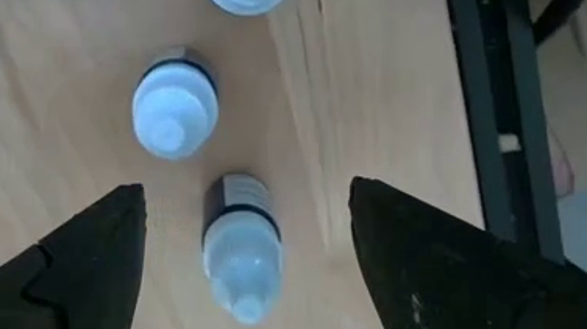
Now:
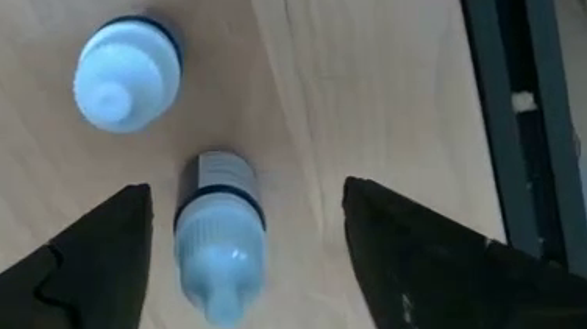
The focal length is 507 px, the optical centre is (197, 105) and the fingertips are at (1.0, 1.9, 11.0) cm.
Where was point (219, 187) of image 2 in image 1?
[243, 206]
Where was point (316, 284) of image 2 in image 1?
[320, 293]
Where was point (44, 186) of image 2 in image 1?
[83, 197]
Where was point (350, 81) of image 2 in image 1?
[358, 119]
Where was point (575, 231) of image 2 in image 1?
[552, 256]
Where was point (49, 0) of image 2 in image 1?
[101, 37]
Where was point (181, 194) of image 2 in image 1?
[209, 210]
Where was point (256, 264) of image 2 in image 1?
[274, 272]
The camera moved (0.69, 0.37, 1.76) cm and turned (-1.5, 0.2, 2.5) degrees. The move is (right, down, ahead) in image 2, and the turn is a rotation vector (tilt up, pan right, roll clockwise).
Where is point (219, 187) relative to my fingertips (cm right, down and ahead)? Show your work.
Match in image 1: (243, 206)
Lens distortion: small
With the camera's turn undone = (243, 206) rotated by (1.5, -0.2, -2.5) degrees = (245, 190)
Disparity in x = 245 − 219 = 26 px
Pixels from centre = 245 − 197 = 48 px
Depth = (focal length × move right − pixels from centre × move ahead) / disparity = (507 × 0.69 − 48 × 1.76) / 26 = (349.83 − 84.48) / 26 = 265.35 / 26 = 10.2 cm
Right of the camera = (x − centre x) × depth / focal length = (219 − 197) × 10.2 / 507 = 0.4 cm
Down from the camera = (y − centre y) × depth / focal length = (187 − 105) × 10.2 / 507 = 1.6 cm
Offset = (right, down, depth) − fingertips = (0.4, 1.6, 10.2) − (1.0, 1.9, 11.0) = (-0.6, -0.3, -0.8) cm
Would closing now pinch that exact spot? yes
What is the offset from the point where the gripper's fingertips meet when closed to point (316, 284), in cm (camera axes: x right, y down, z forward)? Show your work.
Match in image 1: (320, 293)
Lens distortion: small, but there's too little parallax to triangulate reliably
Depth by eye ≈ 13.1 cm
Right of the camera = (x − centre x) × depth / focal length = (316 − 197) × 13.1 / 507 = 3.1 cm
Down from the camera = (y − centre y) × depth / focal length = (284 − 105) × 13.1 / 507 = 4.6 cm
Offset = (right, down, depth) − fingertips = (3.1, 4.6, 13.1) − (1.0, 1.9, 11.0) = (2.1, 2.7, 2.1) cm
Would closing now pinch that exact spot? no
